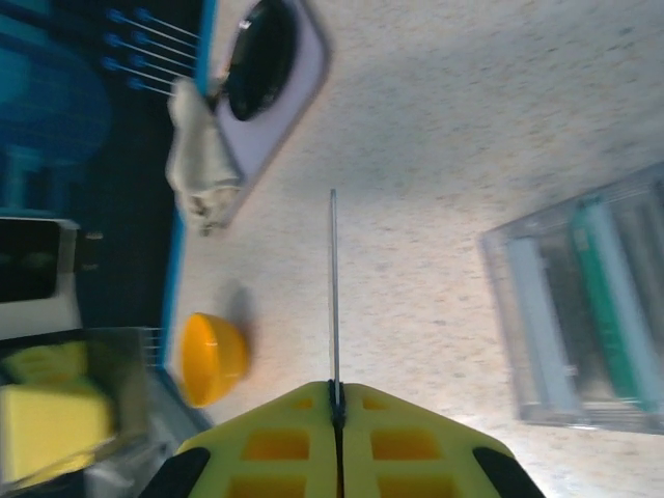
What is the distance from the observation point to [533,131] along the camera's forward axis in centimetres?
25.7

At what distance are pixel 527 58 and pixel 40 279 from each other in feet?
1.024

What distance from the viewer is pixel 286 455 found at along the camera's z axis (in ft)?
0.235

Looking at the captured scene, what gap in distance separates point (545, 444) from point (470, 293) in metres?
0.101

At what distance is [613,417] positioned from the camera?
215 mm

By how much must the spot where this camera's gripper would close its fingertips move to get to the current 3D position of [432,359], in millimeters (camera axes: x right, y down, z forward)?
(72, 45, 211)

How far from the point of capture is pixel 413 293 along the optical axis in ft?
1.053

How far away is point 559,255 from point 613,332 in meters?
0.080

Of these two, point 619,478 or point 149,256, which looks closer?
point 619,478

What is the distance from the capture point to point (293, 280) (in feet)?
1.459

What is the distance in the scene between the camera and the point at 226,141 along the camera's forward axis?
577 millimetres

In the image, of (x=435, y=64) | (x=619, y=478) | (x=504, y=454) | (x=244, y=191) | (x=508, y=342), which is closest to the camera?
(x=504, y=454)

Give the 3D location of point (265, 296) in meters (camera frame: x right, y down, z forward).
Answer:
(-0.082, 0.051, 0.485)

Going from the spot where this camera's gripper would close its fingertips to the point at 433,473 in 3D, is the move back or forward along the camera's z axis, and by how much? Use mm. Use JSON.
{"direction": "back", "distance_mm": 35}

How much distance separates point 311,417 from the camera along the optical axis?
0.073 m

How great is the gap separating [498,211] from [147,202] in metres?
0.628

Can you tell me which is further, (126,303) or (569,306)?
(126,303)

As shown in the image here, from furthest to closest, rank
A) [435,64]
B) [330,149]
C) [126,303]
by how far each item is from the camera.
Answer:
[126,303] > [330,149] > [435,64]

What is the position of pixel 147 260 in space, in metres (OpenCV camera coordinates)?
(-0.337, 0.014, 0.734)

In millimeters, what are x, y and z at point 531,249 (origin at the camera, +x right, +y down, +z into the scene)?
(97, -2, 198)

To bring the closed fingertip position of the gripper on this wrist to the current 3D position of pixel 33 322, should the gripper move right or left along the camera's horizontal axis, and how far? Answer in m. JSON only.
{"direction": "left", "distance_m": 0.152}

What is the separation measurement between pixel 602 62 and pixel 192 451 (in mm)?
280

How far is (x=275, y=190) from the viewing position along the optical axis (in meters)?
0.484

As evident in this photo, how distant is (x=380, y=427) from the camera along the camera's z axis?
2.77 inches

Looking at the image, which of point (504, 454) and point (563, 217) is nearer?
point (504, 454)

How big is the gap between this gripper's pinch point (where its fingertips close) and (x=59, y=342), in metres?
0.167

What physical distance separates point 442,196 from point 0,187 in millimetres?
634
